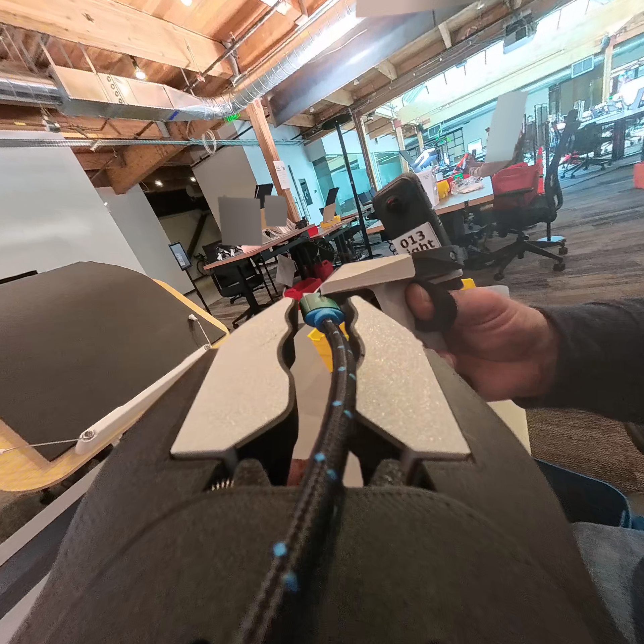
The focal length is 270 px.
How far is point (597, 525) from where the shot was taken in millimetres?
284

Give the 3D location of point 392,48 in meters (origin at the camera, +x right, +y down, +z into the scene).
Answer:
(0.877, -3.397, 3.356)

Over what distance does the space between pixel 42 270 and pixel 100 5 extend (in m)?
2.96

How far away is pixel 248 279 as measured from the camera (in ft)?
11.05

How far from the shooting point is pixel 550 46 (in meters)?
4.70

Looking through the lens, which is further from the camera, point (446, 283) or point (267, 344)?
point (446, 283)

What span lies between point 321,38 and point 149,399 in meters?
4.35

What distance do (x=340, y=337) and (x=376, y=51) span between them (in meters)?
4.82

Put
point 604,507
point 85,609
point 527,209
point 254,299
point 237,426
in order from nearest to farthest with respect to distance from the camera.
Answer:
point 85,609 → point 237,426 → point 604,507 → point 527,209 → point 254,299

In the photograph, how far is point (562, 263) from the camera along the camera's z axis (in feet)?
6.76

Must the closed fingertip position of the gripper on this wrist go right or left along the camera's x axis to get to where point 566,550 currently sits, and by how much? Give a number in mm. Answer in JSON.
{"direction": "right", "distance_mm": 42}

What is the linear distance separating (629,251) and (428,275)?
2.91 meters

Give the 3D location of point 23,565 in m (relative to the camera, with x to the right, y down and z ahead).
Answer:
(-0.452, 0.369, 0.409)

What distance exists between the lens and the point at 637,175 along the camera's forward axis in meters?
3.17

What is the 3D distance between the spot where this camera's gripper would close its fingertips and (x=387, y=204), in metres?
0.16

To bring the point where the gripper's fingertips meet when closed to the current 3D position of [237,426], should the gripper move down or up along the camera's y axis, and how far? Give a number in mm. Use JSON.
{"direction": "down", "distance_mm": 37}

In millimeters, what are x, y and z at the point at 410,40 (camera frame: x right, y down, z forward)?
(1057, -3385, 3244)

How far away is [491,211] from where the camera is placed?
2195mm

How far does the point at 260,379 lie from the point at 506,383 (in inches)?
8.22

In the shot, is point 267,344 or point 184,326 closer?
point 267,344

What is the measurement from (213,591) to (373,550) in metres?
0.03

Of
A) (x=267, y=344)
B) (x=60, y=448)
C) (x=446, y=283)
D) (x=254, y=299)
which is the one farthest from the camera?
(x=254, y=299)

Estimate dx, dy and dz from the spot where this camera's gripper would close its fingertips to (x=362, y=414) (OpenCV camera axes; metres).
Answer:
(0.010, 0.035, -0.072)

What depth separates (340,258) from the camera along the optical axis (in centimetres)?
447.7

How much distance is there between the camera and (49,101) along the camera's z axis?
2526 millimetres

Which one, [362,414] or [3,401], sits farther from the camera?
[3,401]

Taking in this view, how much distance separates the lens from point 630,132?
14.144 ft
